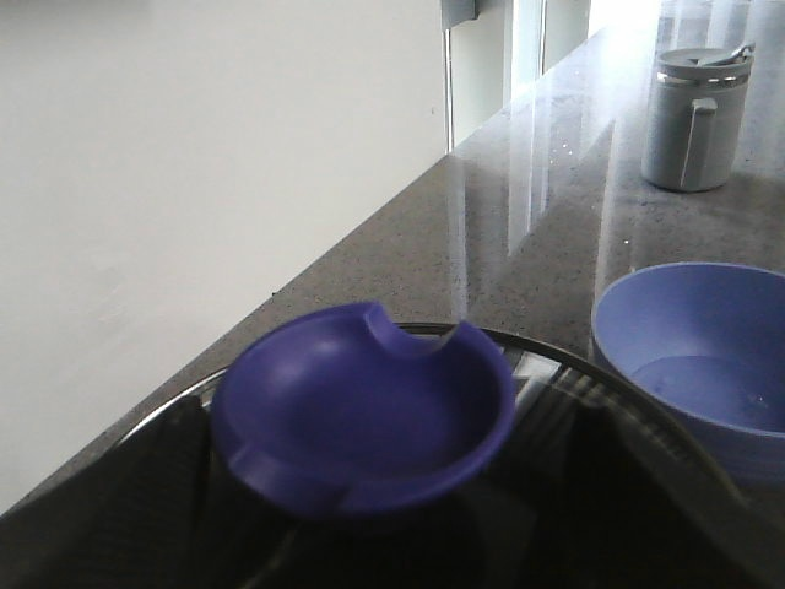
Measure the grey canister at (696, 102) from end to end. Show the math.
Physical size ≈ 14.2 cm
Edge pixels: (680, 190), (707, 48)
Size in the image = √((707 - 680)² + (190 - 48)²) = 145 px
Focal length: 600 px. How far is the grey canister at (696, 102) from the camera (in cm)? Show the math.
Distance = focal length · physical size / size in the image = 600 · 14.2 / 145 = 58.8 cm
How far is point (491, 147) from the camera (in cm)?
77.1
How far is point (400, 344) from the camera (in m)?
0.143
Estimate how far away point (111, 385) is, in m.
0.385
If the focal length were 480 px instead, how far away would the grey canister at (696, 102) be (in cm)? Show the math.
Distance = focal length · physical size / size in the image = 480 · 14.2 / 145 = 47.0 cm
